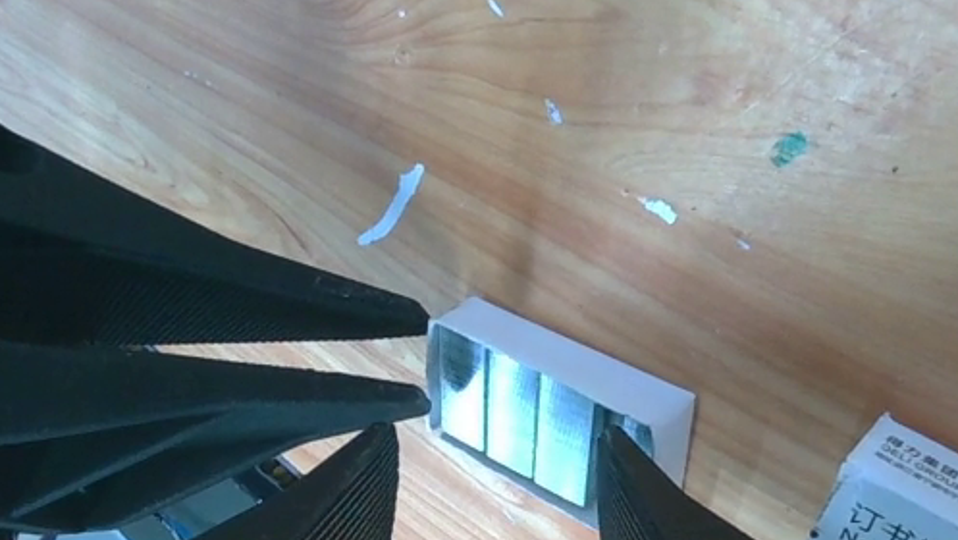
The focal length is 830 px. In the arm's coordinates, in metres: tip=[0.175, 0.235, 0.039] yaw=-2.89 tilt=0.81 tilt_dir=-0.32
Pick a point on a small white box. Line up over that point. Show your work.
Small white box: pixel (930, 521)
Where the gripper would land: (544, 411)
Gap right in the image: about 0.069 m
Gap up in the image: about 0.013 m (as if seen from straight overhead; perspective puts the point's pixel below the landing spot)
Image right, in the arm's axes = (cos(yaw), sin(yaw)) = (cos(-2.89), sin(-2.89)) = (-0.969, -0.249)
Image up, in the arm's axes = (-sin(yaw), cos(yaw)) = (0.249, -0.969)
Move = gap right * image right + gap up * image up = 0.069 * (-0.969, -0.249) + 0.013 * (0.249, -0.969) = (-0.064, -0.030) m
New position = tip + move = (0.175, 0.235) + (-0.064, -0.030) = (0.111, 0.205) m
Length of the move = sqrt((-0.064)^2 + (-0.030)^2) = 0.071 m
Already lined up (within 0.02 m)? 0.071 >= 0.02, so no
